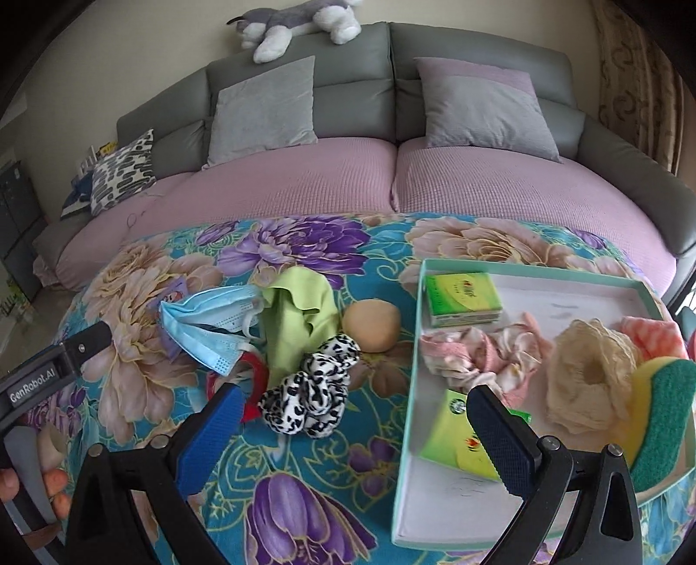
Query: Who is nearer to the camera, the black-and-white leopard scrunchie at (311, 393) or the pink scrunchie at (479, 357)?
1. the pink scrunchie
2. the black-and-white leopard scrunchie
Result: 2
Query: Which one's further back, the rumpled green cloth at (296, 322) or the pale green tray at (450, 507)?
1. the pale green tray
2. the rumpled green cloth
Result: 2
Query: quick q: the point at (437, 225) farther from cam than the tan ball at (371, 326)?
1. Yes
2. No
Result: 1
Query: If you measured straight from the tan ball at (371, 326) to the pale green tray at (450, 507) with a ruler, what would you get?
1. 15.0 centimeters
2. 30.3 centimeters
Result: 1
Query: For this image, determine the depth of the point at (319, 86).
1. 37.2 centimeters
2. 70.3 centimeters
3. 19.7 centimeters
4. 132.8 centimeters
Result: 2
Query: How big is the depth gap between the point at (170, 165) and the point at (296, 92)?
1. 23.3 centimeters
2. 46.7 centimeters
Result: 1
